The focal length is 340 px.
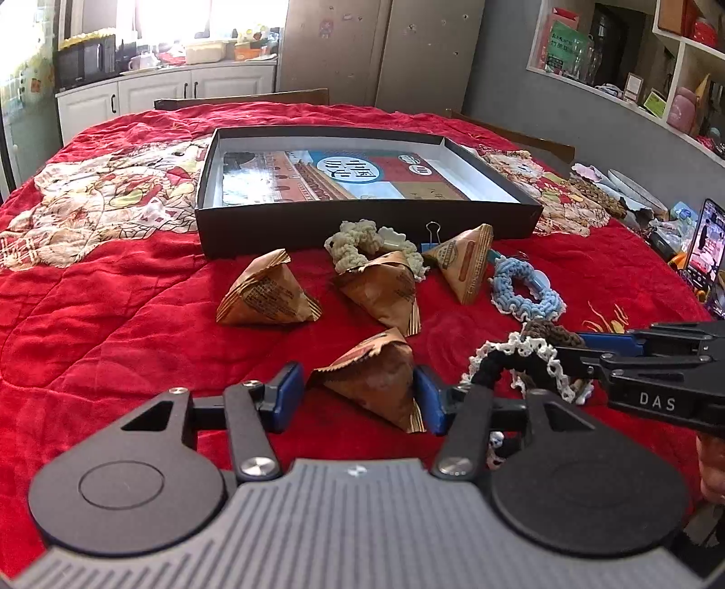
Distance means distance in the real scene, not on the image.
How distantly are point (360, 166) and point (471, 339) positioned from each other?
26.5cm

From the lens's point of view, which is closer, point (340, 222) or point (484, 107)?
point (340, 222)

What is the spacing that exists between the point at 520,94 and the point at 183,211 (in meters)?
1.484

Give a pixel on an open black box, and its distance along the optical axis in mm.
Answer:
(362,210), 247 mm

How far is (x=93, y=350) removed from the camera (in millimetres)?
155

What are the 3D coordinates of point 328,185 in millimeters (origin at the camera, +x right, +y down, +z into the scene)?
(-31, -107, 338)

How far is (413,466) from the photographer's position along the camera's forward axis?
0.200 feet

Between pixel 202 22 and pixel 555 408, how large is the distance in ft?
7.982

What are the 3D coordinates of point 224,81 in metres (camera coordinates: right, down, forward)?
(-0.713, -1.099, 1.449)

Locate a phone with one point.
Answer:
(707, 244)

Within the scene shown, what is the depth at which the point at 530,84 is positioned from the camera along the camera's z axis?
111.3 centimetres

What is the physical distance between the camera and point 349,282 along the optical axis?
0.654 feet

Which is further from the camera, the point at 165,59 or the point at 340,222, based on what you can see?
the point at 165,59

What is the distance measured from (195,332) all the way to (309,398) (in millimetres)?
79

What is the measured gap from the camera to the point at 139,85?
1292 millimetres

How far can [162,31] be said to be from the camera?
1.409 meters

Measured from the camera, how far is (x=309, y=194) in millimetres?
315

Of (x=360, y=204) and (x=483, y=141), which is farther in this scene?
(x=483, y=141)

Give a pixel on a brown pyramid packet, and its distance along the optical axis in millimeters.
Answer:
[375, 376], 141 millimeters

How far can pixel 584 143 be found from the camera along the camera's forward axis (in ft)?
3.059

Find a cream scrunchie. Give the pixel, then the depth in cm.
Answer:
(354, 244), 23.6 cm
